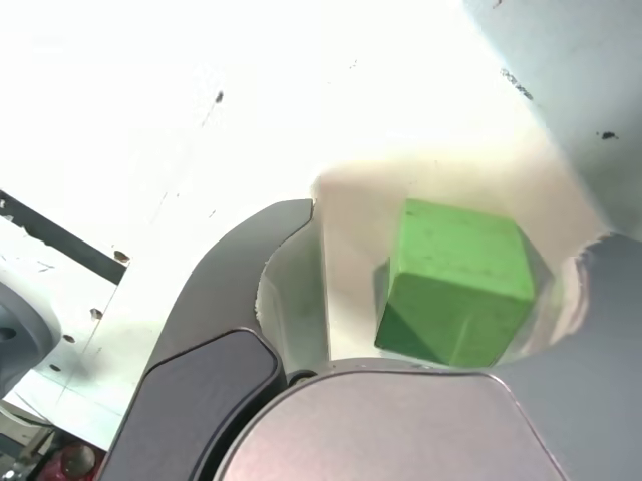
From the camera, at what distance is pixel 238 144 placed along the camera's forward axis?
14.6cm

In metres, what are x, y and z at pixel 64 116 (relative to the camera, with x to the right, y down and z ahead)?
(-0.102, -0.050, 0.156)

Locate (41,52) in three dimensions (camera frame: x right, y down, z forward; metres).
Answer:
(-0.101, -0.069, 0.141)

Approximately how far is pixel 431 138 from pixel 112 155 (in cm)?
12.8

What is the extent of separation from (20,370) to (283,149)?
0.268 m

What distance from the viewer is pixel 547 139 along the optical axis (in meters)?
0.120

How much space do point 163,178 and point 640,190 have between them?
0.173 m

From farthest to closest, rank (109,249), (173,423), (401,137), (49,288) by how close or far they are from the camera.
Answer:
(49,288) > (109,249) > (401,137) > (173,423)

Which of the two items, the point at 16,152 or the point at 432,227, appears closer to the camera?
the point at 432,227

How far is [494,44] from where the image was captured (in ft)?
0.354

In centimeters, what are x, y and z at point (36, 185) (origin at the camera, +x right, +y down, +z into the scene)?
(-13.4, -2.6, 18.5)

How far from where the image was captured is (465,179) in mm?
134

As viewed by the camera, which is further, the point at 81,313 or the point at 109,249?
the point at 81,313

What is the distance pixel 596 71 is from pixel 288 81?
8.9 cm

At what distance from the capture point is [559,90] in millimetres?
111

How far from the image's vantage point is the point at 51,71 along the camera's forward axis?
14.5 centimetres

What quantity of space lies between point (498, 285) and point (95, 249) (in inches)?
7.54

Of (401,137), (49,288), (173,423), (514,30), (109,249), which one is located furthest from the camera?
(49,288)

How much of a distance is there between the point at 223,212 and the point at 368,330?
89 mm

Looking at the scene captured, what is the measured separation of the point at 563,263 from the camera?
0.473 ft

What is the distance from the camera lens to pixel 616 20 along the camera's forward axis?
9.9 cm

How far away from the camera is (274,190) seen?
0.155m
